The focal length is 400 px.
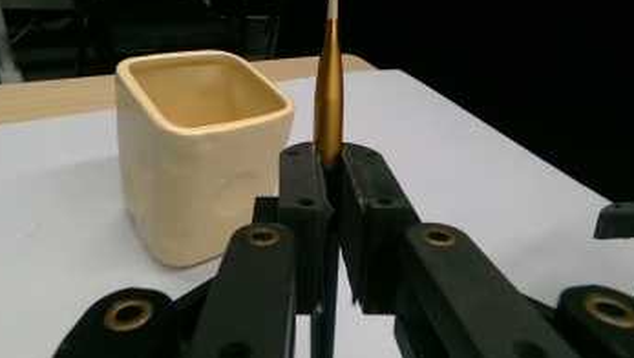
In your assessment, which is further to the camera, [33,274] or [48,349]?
[33,274]

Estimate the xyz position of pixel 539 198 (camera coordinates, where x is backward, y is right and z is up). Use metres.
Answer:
(-0.440, 0.243, -0.021)

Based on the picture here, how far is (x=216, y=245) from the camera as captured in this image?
0.828 feet

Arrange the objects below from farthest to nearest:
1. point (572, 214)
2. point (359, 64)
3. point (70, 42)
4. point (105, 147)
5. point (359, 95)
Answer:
point (70, 42) → point (359, 64) → point (359, 95) → point (572, 214) → point (105, 147)

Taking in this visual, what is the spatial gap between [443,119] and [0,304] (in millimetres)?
487

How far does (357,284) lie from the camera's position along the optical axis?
0.283 feet

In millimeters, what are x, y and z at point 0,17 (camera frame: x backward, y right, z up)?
(-1272, -1054, 540)

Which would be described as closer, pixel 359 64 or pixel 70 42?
pixel 359 64

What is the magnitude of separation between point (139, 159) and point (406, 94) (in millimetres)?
427

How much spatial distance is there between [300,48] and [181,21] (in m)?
0.460

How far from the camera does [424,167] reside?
42.6 cm

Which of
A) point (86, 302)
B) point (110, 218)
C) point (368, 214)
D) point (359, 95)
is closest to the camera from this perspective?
point (368, 214)

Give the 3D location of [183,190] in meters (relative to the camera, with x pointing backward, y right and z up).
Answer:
(-0.206, -0.070, -0.006)

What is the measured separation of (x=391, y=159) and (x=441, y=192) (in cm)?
6.0

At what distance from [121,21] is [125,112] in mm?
987

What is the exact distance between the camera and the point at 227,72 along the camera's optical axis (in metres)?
0.264

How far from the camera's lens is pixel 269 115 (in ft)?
0.697

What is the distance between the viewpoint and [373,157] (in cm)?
10.4

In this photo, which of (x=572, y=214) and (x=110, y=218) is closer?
(x=110, y=218)

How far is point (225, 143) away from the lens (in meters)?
0.198

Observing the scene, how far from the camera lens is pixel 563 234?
39.8cm

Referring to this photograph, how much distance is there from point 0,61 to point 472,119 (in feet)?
5.286

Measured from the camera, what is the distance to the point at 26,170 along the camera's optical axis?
28.4 cm
